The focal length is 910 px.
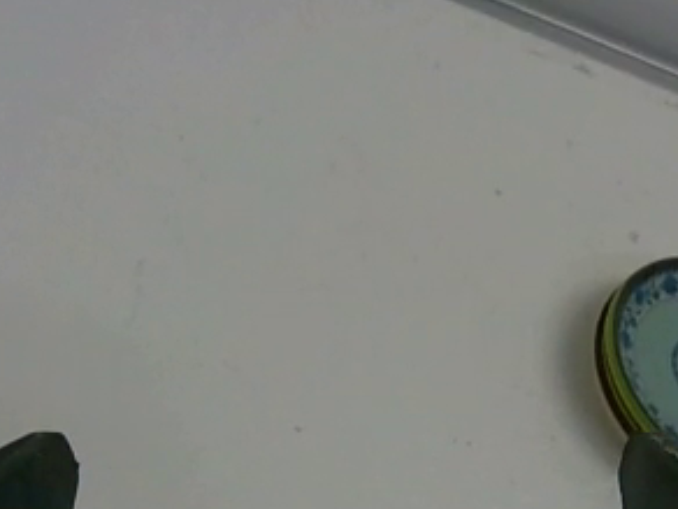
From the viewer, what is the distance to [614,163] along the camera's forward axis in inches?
24.68

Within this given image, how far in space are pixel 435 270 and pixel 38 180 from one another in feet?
0.742

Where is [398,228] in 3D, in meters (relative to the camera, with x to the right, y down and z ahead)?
(0.036, -0.014, 0.546)

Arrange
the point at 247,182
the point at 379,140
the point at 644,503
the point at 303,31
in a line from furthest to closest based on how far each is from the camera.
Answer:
the point at 303,31, the point at 379,140, the point at 247,182, the point at 644,503

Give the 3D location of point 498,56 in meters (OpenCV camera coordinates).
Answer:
(0.113, -0.138, 0.656)

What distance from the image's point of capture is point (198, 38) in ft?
1.936

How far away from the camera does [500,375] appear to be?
506 millimetres

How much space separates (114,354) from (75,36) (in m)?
0.215

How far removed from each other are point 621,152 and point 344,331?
0.264m

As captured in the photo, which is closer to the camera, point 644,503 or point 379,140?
point 644,503

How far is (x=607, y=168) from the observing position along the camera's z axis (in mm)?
622

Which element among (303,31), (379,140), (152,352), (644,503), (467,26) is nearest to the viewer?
(644,503)

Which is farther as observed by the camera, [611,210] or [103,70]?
[611,210]

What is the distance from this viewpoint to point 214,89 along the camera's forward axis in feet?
1.869

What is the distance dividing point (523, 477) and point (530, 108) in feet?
0.903

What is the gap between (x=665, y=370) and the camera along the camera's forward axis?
1.655ft

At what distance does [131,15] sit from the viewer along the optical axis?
58.6cm

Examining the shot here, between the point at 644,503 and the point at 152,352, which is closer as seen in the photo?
the point at 644,503

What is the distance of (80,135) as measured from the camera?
523 mm

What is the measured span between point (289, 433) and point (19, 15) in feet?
0.995

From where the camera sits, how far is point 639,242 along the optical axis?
592 mm

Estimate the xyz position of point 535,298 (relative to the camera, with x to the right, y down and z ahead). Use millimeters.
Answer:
(119, 27, 543)

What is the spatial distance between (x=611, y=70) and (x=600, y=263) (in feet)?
0.601
